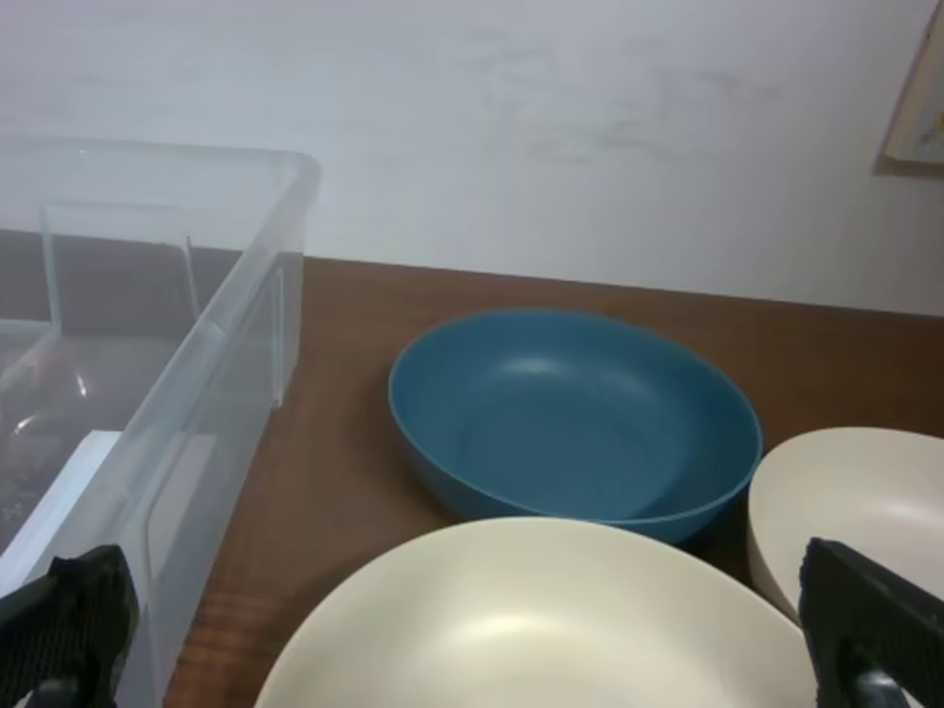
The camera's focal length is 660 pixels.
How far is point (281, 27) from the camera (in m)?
0.538
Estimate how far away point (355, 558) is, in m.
0.319
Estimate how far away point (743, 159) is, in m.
0.566
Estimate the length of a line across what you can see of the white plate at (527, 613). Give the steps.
Physical span ≈ 17.0 cm
Edge pixels: (314, 613), (778, 613)
Apparent span = 778 - 314 = 464 px
